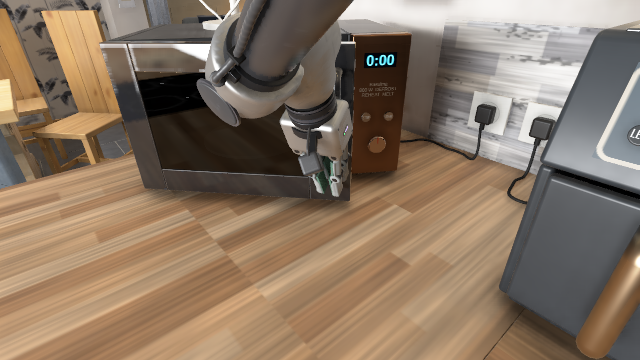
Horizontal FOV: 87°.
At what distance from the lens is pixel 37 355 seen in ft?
1.250

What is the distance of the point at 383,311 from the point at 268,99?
0.300 m

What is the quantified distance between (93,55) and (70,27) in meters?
0.207

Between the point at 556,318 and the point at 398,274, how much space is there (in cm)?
18.5

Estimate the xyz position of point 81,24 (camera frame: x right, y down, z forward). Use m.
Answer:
(-1.600, -1.043, 2.267)

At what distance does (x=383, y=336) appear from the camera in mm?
396

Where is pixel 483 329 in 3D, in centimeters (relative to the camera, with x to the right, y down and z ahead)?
(19.4, 17.8, 40.2)

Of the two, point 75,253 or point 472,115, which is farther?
point 472,115

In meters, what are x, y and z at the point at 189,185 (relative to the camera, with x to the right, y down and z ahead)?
(-0.253, 0.011, 0.656)

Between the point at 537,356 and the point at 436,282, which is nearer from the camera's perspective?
the point at 537,356

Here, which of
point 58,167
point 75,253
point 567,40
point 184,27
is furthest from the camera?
point 58,167

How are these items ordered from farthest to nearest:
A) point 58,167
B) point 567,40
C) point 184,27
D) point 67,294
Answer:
point 58,167 > point 184,27 > point 567,40 > point 67,294

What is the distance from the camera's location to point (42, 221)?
604 mm

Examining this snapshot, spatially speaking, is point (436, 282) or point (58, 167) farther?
point (58, 167)

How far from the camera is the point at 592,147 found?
12.16 inches

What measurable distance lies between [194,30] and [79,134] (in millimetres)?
2015

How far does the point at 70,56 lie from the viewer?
2.391 m

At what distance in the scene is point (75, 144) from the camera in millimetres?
3228

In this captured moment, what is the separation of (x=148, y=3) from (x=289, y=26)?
13.005 feet

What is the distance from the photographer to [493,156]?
786mm

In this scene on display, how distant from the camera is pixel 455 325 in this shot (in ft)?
1.336

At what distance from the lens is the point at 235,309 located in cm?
43.2

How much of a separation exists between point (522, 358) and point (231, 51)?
42.4 centimetres
